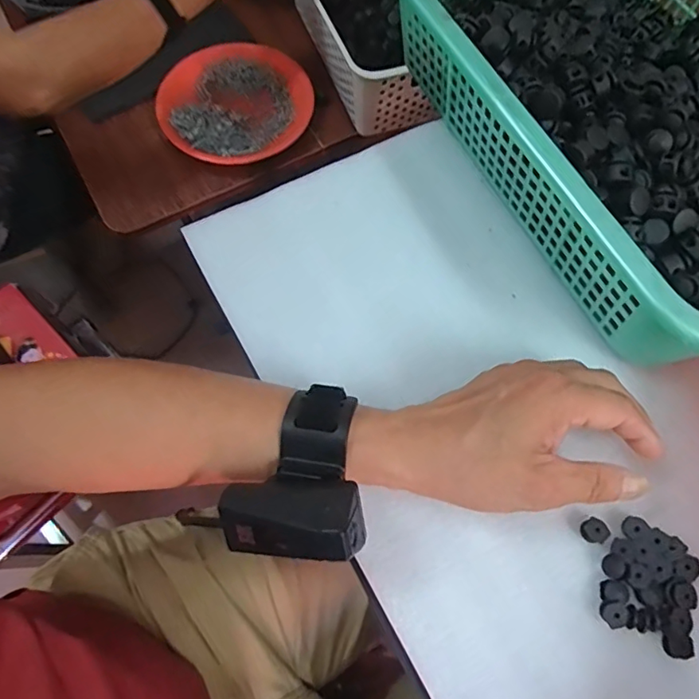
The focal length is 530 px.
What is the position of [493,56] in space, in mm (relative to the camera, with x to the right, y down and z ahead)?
(99, -202, 366)

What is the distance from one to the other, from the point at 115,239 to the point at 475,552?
0.873 m

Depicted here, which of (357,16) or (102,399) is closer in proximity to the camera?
(102,399)

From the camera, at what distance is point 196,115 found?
2.189 feet

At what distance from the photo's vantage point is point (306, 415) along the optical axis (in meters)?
0.280

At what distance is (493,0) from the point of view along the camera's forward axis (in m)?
0.422

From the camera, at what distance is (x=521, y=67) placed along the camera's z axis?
37.1 cm

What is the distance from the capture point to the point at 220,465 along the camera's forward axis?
0.284 m

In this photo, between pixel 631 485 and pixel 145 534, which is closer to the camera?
pixel 631 485

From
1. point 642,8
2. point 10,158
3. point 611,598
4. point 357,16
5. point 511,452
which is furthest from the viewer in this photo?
point 10,158

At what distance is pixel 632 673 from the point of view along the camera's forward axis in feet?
0.944

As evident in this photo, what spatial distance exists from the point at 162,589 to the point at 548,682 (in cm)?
29.3

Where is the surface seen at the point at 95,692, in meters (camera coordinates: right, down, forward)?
(-0.145, 0.196, 0.304)

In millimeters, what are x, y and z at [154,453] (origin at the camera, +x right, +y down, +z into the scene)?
(-107, 57, 289)

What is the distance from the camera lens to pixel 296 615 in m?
0.442

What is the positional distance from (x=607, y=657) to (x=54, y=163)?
886mm

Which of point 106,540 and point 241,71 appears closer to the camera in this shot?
point 106,540

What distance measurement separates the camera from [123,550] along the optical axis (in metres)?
0.466

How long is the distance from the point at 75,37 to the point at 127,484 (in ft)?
1.456

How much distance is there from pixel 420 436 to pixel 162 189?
501mm

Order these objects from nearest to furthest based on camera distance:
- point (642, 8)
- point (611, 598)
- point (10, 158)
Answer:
point (611, 598), point (642, 8), point (10, 158)

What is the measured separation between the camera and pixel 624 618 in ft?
0.941

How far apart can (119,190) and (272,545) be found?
0.515 meters
